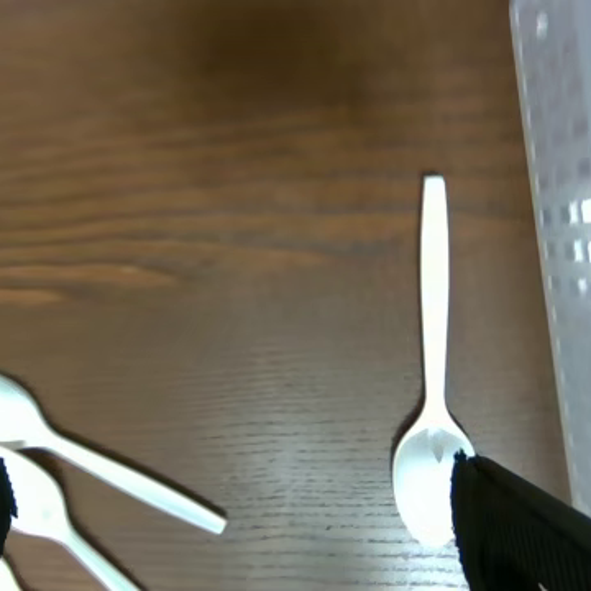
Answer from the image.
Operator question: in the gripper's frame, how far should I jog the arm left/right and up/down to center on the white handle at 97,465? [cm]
6.5 to the left, 12.6 down

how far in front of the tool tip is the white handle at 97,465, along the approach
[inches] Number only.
5.4

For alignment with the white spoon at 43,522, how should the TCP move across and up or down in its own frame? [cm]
9.6 to the left, 16.0 down

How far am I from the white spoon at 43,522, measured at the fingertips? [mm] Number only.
227

